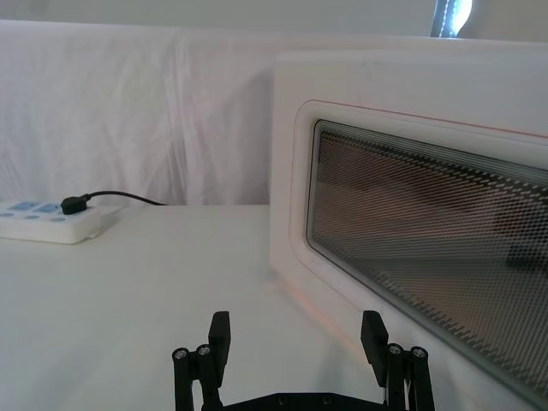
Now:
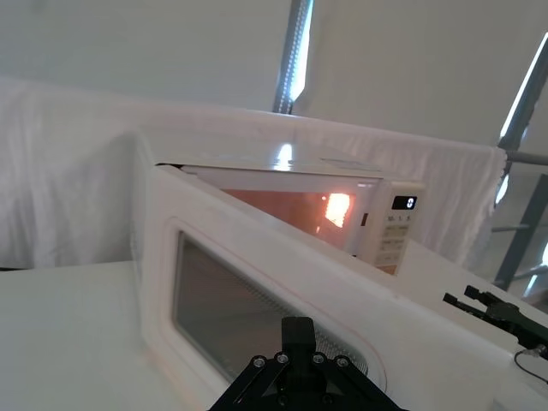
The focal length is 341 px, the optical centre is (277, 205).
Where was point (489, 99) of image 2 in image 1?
out of view
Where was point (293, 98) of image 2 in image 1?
[455, 29]
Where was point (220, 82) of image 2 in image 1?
[364, 20]
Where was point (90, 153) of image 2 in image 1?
[232, 93]
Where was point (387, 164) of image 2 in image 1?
out of view
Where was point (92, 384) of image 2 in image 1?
[223, 300]
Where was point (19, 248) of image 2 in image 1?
[175, 189]
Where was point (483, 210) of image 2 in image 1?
out of view
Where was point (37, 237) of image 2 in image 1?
[189, 179]
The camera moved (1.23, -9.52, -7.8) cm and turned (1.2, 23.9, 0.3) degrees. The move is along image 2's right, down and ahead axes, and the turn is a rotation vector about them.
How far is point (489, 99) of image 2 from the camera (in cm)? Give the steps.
In image 1: out of view, so can't triangulate
Depth ≈ 155.4 cm
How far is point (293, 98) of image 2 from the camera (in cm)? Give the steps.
In image 1: (455, 29)
Lens distortion: small
With the camera's turn undone = (455, 29) rotated by (-1.2, -23.9, -0.3) degrees = (297, 56)
Shift in y = 56 - 98 = -42 px
Pixels from centre = 56 - 205 = -149 px
Depth = (focal length × move down - pixels from centre × move ahead) / shift = (341 × (-9.52) - (-149) × (-7.8)) / (-42) = (-3246.32 - 1162.2) / (-42) = -4408.52 / (-42) = 105.0 cm
